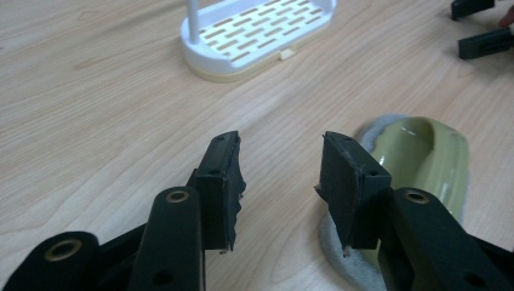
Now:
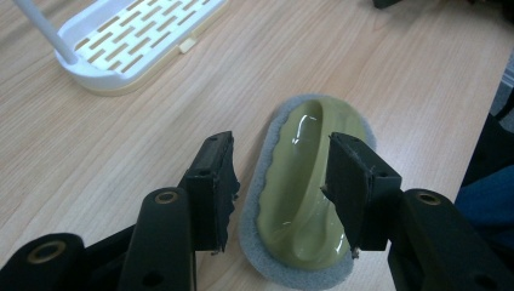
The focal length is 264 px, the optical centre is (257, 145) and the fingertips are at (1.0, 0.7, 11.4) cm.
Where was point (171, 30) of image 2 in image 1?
[277, 38]
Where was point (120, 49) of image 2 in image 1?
[231, 43]
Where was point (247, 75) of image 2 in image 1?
[338, 90]
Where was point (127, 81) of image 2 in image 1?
[234, 70]
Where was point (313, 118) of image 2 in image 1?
[412, 133]
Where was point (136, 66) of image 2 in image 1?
[243, 59]
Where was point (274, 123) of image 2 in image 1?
[369, 133]
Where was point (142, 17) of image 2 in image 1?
[252, 23]
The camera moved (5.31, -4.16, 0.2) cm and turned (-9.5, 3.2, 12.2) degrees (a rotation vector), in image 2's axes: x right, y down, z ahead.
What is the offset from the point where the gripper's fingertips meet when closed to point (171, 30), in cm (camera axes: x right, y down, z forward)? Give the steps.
In image 1: (277, 38)
Lens distortion: small
With the camera's turn undone = (277, 38) rotated by (9.5, -3.2, -12.2) degrees = (233, -17)
Shift in x = 233 - 171 = 62 px
Pixels from centre = 233 - 257 = -24 px
Depth = (focal length * move right - pixels from centre * move ahead) / shift = (264 * 5.31 - (-24) * 0.2) / 62 = (1401.84 - (-4.8)) / 62 = 1406.64 / 62 = 22.7 cm
Right of the camera = (x - centre x) * depth / focal length = (171 - 257) * 22.7 / 264 = -7.4 cm
Down from the camera = (y - centre y) * depth / focal length = (30 - 145) * 22.7 / 264 = -9.9 cm
Offset = (right, down, depth) - fingertips = (-7.4, -9.9, 22.7) - (1.0, 0.7, 11.4) = (-8.4, -10.6, 11.3) cm
Between the fingers? no
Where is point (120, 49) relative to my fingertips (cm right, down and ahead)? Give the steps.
In image 1: (231, 43)
Lens distortion: small
With the camera's turn undone = (231, 43) rotated by (9.5, -3.2, -12.2) degrees = (185, -2)
Shift in x = 185 - 120 = 65 px
Pixels from centre = 185 - 257 = -72 px
Depth = (focal length * move right - pixels from centre * move ahead) / shift = (264 * 5.31 - (-72) * 0.2) / 65 = (1401.84 - (-14.4)) / 65 = 1416.24 / 65 = 21.8 cm
Right of the camera = (x - centre x) * depth / focal length = (120 - 257) * 21.8 / 264 = -11.3 cm
Down from the camera = (y - centre y) * depth / focal length = (49 - 145) * 21.8 / 264 = -7.9 cm
Offset = (right, down, depth) - fingertips = (-11.3, -7.9, 21.8) - (1.0, 0.7, 11.4) = (-12.3, -8.6, 10.4) cm
Between the fingers? no
